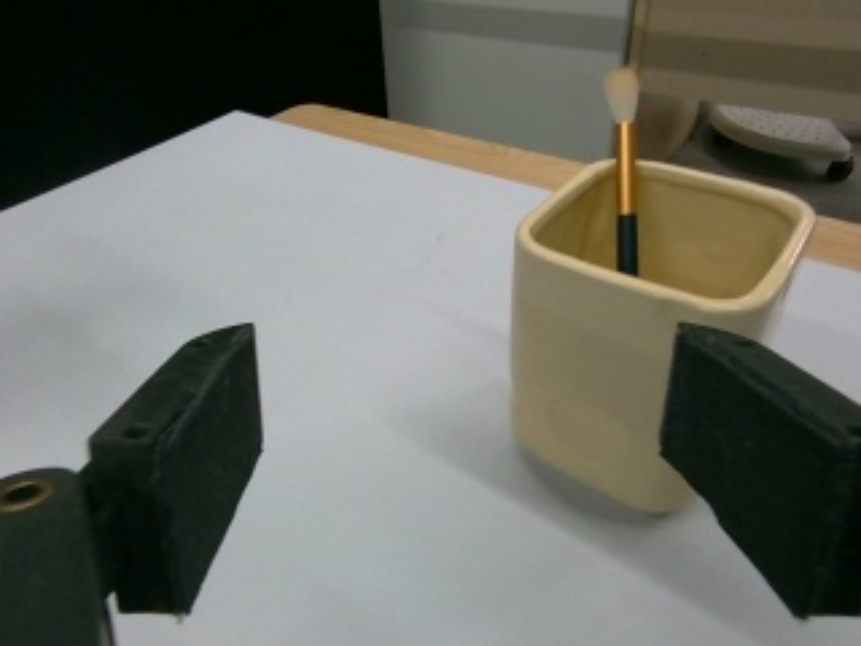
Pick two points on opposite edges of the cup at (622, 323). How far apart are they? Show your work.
True size: about 12.6 cm
Endpoints: (557, 467), (693, 170)
Size in the image = sqrt((693 - 557)^2 + (467 - 170)^2) = 327 px
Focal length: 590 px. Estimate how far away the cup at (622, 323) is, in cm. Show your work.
Distance from the camera = focal length * true size / size in the image = 590 * 12.6 / 327 = 22.7 cm
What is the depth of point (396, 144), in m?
0.58
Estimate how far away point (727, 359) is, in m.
0.09
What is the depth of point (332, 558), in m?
0.23
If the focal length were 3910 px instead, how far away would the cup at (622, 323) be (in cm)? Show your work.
Distance from the camera = focal length * true size / size in the image = 3910 * 12.6 / 327 = 150.7 cm
